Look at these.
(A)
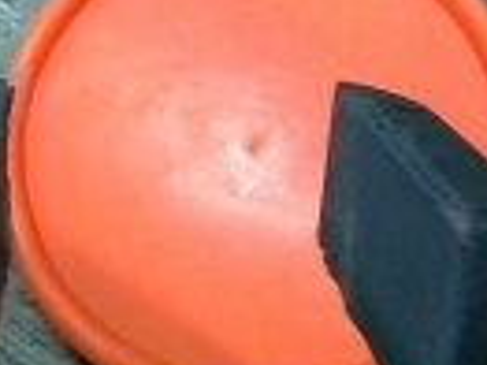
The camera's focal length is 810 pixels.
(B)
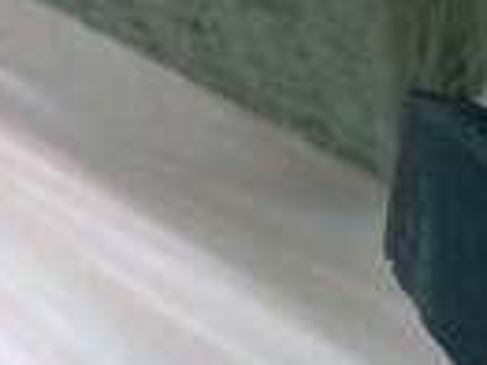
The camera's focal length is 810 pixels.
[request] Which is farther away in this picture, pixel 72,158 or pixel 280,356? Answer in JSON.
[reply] {"value": "pixel 72,158"}
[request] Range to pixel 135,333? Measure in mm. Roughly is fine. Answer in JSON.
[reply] {"value_mm": 228}
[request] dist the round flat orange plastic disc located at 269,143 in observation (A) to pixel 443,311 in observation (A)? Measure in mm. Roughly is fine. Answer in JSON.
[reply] {"value_mm": 151}
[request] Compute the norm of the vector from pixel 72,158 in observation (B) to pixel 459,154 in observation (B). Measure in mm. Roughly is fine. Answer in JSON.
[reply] {"value_mm": 176}
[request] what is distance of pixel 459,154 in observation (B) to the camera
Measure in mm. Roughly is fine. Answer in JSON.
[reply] {"value_mm": 92}
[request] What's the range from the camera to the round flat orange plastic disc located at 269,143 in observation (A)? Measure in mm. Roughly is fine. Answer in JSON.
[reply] {"value_mm": 229}
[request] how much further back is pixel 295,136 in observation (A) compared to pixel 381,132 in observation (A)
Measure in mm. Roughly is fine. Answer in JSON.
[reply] {"value_mm": 136}
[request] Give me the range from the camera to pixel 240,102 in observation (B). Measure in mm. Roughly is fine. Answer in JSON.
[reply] {"value_mm": 240}
